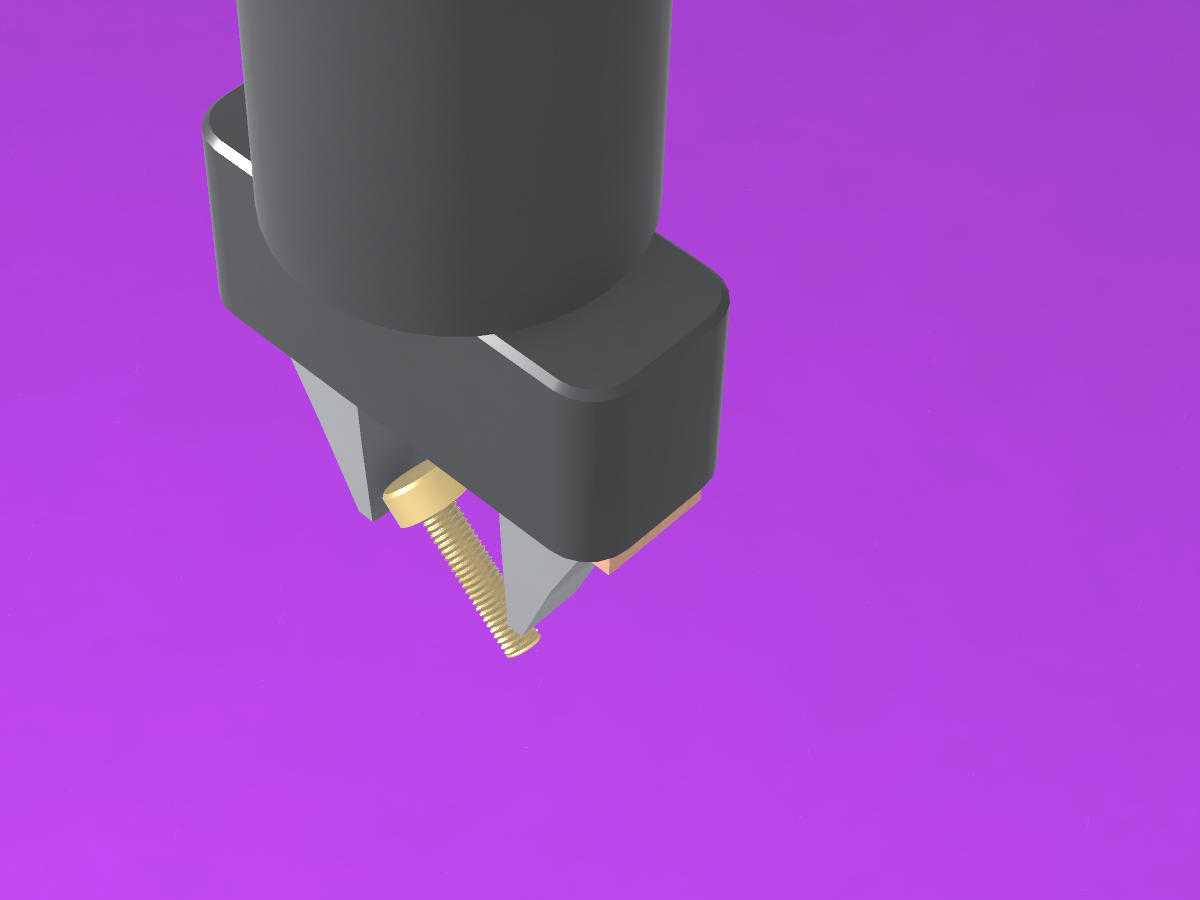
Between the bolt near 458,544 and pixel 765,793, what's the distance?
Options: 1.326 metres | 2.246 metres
1.326 metres
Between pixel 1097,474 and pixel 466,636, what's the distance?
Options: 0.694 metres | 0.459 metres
0.459 metres
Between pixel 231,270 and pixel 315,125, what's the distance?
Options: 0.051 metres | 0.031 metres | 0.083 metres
0.083 metres
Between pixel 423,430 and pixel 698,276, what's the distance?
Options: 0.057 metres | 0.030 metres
0.057 metres
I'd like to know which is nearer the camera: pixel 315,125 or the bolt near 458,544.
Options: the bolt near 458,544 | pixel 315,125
pixel 315,125
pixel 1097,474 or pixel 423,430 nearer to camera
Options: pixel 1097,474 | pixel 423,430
pixel 423,430
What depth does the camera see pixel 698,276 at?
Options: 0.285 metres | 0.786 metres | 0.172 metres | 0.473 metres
0.473 metres
